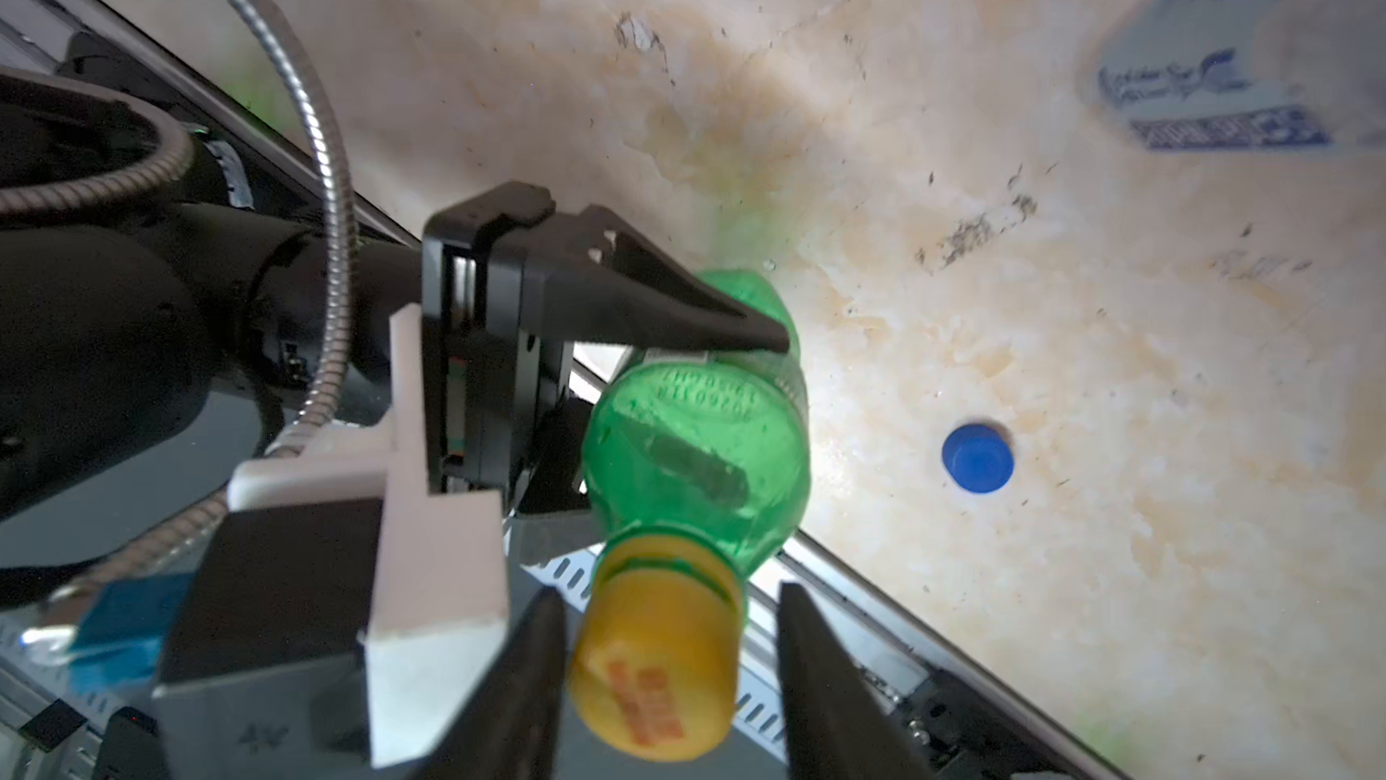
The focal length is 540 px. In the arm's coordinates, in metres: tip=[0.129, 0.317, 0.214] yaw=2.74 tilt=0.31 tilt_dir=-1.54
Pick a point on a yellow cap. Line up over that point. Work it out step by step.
Yellow cap: pixel (657, 664)
Where the gripper would land: (675, 625)
Error right in the image: about -0.002 m
Error up in the image: about 0.001 m
Image right, in the arm's axes = (cos(yaw), sin(yaw)) = (cos(2.74), sin(2.74)) = (-0.920, 0.391)
Image up, in the arm's axes = (-sin(yaw), cos(yaw)) = (-0.391, -0.920)
Move = error right * image right + error up * image up = -0.002 * (-0.920, 0.391) + 0.001 * (-0.391, -0.920) = (0.001, -0.002) m
Goal = tip + move = (0.129, 0.317) + (0.001, -0.002) = (0.130, 0.315) m
Distance to move = sqrt(0.001^2 + (-0.002)^2) = 0.002 m
Lined up to begin with (within 0.02 m)? 0.002 < 0.02, so yes
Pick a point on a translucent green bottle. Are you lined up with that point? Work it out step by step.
Translucent green bottle: pixel (696, 445)
Where the gripper would land: (675, 625)
Error right in the image: about 0.000 m
Error up in the image: about 0.016 m
Image right, in the arm's axes = (cos(yaw), sin(yaw)) = (cos(2.74), sin(2.74)) = (-0.920, 0.391)
Image up, in the arm's axes = (-sin(yaw), cos(yaw)) = (-0.391, -0.920)
Move = error right * image right + error up * image up = 0.000 * (-0.920, 0.391) + 0.016 * (-0.391, -0.920) = (-0.006, -0.015) m
Goal = tip + move = (0.129, 0.317) + (-0.006, -0.015) = (0.123, 0.302) m
Distance to move = sqrt((-0.006)^2 + (-0.015)^2) = 0.016 m
Lined up (within 0.02 m)? 0.016 < 0.02, so yes
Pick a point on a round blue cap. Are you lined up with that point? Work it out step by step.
Round blue cap: pixel (976, 457)
Where the gripper would land: (675, 625)
Error right in the image: about 0.132 m
Error up in the image: about -0.048 m (as if seen from straight overhead; perspective puts the point's pixel above the landing spot)
Image right, in the arm's axes = (cos(yaw), sin(yaw)) = (cos(2.74), sin(2.74)) = (-0.920, 0.391)
Image up, in the arm's axes = (-sin(yaw), cos(yaw)) = (-0.391, -0.920)
Move = error right * image right + error up * image up = 0.132 * (-0.920, 0.391) + (-0.048) * (-0.391, -0.920) = (-0.103, 0.096) m
Goal = tip + move = (0.129, 0.317) + (-0.103, 0.096) = (0.026, 0.413) m
Distance to move = sqrt((-0.103)^2 + 0.096^2) = 0.141 m
Lined up (within 0.02 m)? 0.141 >= 0.02, so no
